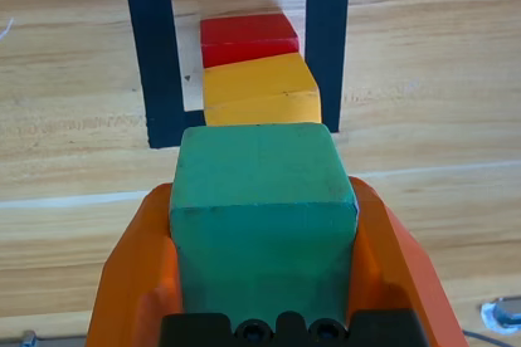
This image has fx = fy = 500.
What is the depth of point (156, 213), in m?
0.123
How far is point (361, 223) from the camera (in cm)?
11.4
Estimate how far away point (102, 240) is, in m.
0.298
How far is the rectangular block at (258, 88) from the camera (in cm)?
18.0
